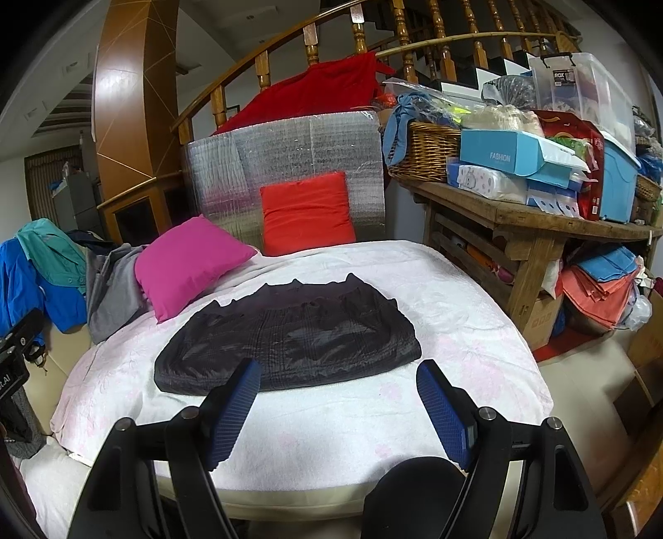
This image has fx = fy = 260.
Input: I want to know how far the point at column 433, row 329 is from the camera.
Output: approximately 20.5 inches
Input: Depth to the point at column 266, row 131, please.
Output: approximately 38.8 inches
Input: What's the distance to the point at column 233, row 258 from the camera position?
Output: approximately 29.9 inches
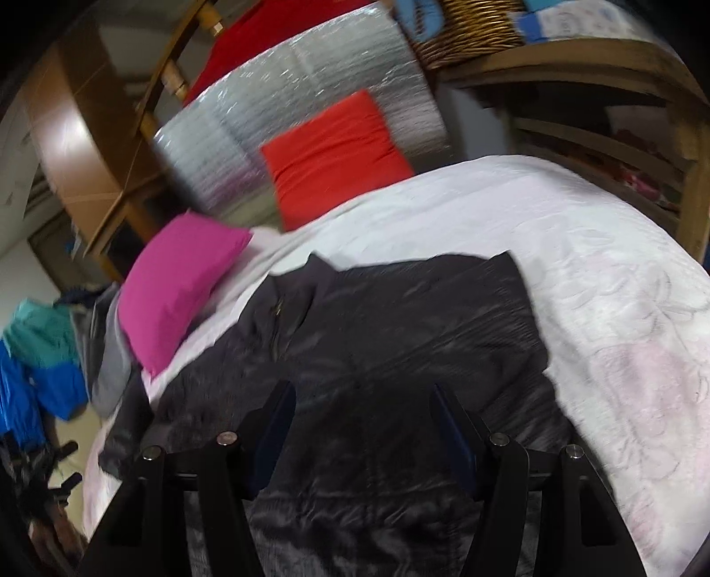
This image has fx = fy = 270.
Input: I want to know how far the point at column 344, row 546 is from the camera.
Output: approximately 5.0 inches
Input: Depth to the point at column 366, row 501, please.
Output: approximately 5.8 inches
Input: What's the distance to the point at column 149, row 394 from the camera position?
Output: approximately 16.8 inches
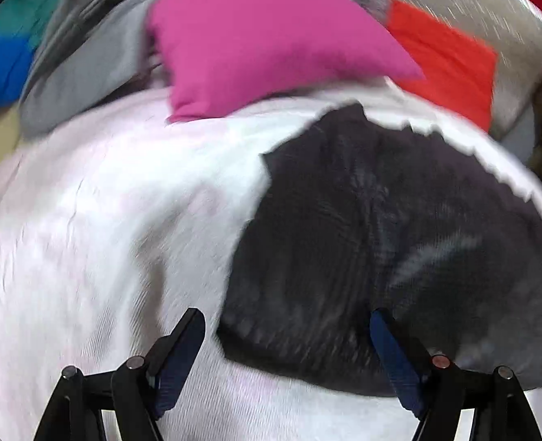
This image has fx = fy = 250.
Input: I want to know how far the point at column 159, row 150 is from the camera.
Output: approximately 9.4 inches
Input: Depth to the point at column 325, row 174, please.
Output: approximately 6.5 inches
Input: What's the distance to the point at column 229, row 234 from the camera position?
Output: approximately 7.5 inches
